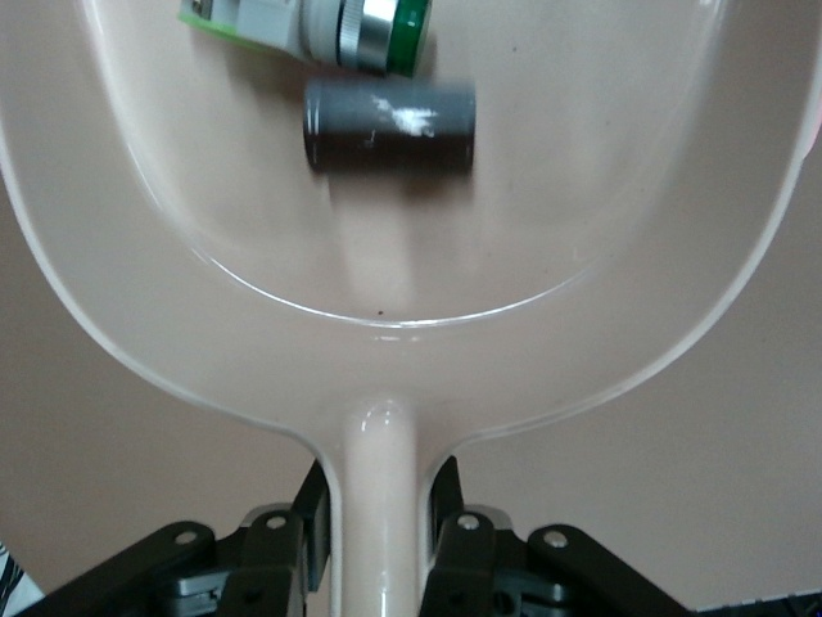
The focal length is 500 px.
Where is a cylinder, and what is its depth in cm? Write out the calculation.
Position in the image: (369, 125)
Endpoints: (303, 125), (474, 127)
Apparent size = √((474 - 303)² + (127 - 125)²) = 171 px
Real size ≈ 5.5 cm
Distance = focal length · real size / apparent size = 500 · 5.5 / 171 = 16.1 cm
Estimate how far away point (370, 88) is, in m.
0.16
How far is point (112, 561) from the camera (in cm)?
10.2
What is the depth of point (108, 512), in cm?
41.3
